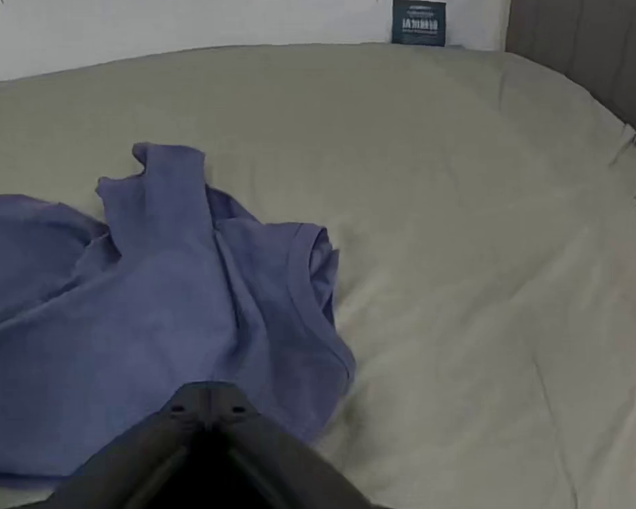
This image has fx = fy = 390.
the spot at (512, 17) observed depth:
36.8 in.
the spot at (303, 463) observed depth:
2.9 in.
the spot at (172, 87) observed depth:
27.1 in.
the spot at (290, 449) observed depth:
3.1 in.
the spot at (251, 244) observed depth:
13.5 in.
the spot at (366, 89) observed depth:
27.3 in.
